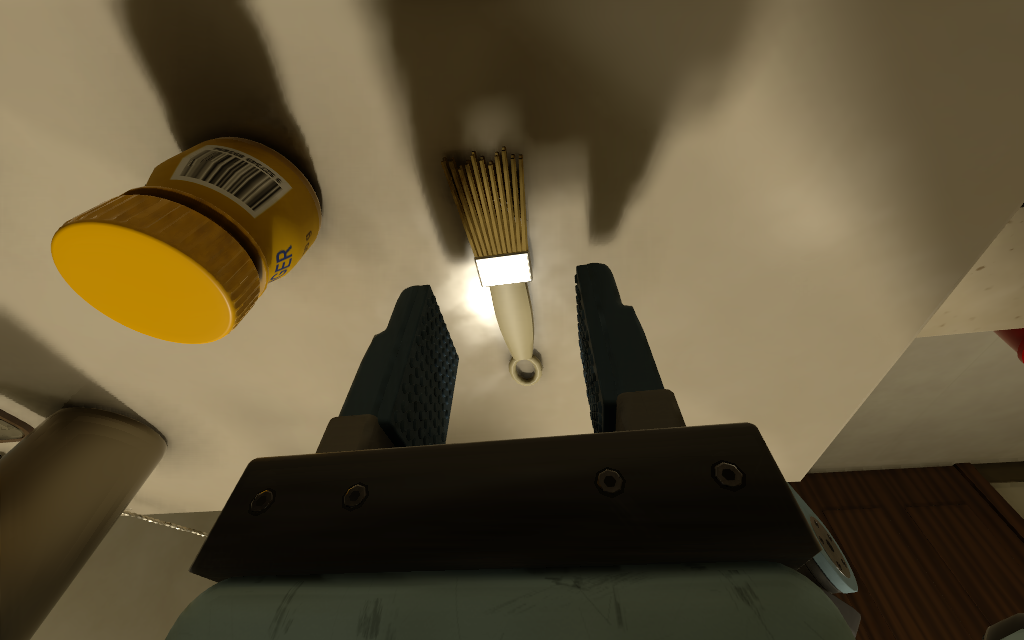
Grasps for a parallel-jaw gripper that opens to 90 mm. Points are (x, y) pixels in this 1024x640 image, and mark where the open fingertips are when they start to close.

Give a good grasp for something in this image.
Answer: [[108, 138], [307, 297]]

